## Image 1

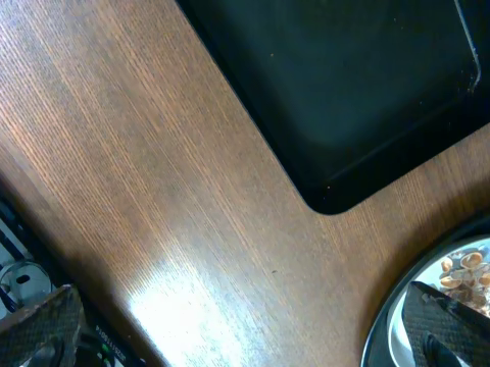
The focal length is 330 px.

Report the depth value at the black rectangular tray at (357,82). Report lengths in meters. Approximately 0.261 meters.
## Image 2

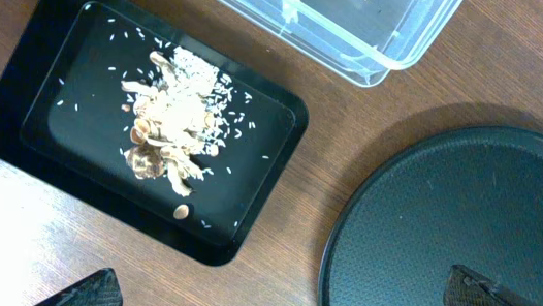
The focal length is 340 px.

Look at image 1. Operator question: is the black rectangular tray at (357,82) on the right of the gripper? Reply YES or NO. YES.
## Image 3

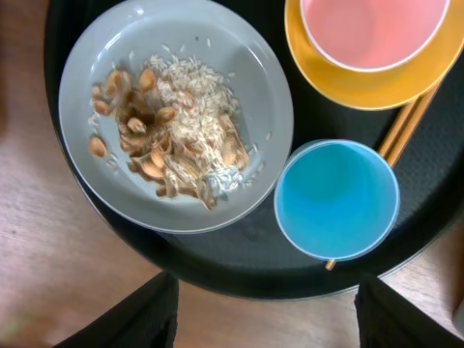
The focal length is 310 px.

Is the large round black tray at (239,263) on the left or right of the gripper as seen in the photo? Left.
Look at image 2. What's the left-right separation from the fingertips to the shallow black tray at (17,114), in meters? 0.277 meters to the left.
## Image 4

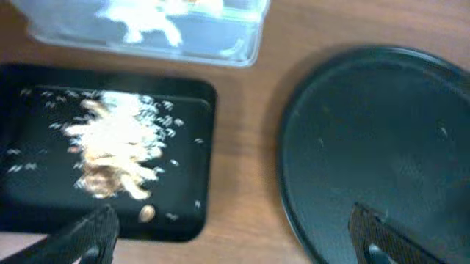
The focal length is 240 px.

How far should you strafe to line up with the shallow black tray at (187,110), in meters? 0.066 meters to the left.
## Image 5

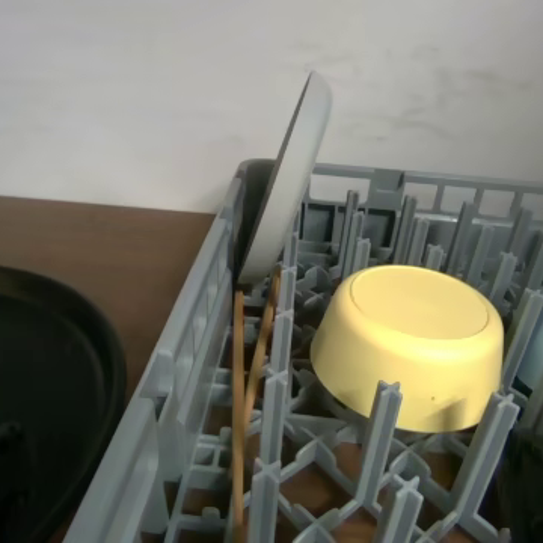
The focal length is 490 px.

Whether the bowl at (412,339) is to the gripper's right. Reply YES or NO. YES.
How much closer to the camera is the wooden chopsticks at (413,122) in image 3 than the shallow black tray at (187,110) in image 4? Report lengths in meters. 0.068 meters.
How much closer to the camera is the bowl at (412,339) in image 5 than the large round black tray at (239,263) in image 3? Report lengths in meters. 0.042 meters.
